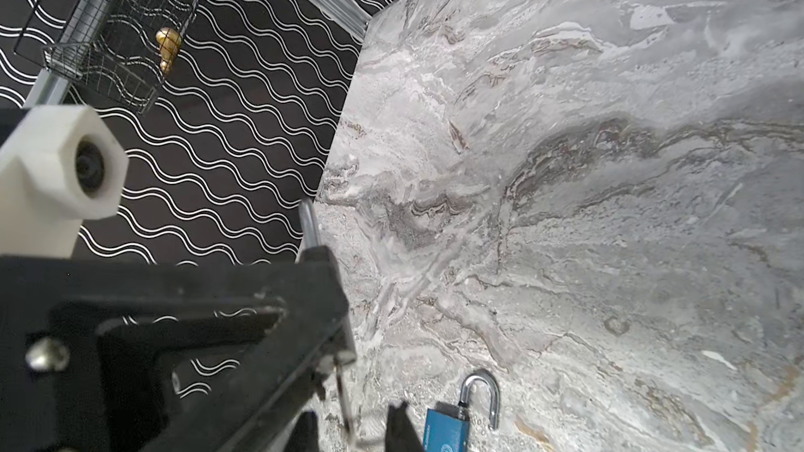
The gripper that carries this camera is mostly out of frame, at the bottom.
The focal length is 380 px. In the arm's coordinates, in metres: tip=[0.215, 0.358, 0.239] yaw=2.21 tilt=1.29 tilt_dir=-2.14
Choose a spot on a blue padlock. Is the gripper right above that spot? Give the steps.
Blue padlock: at (448, 420)
Where the gripper would land: (347, 431)
Offset right in the image: about -0.130 m (as if seen from straight overhead; perspective puts the point's pixel right of the landing spot)
Offset up in the image: about 0.044 m
Image right, in the arm's axes = (cos(yaw), sin(yaw)) = (cos(2.21), sin(2.21)) = (-0.597, 0.803)
Image up, in the arm's axes = (-sin(yaw), cos(yaw)) = (-0.803, -0.597)
Move = offset right * image right + offset up * image up = -0.130 * (-0.597, 0.803) + 0.044 * (-0.803, -0.597) = (0.042, -0.131) m
New position = tip + move = (0.215, 0.358) + (0.042, -0.131) = (0.257, 0.227) m
Length of the move = sqrt(0.042^2 + (-0.131)^2) = 0.138 m
Lined up (within 0.02 m)? 0.138 >= 0.02, so no
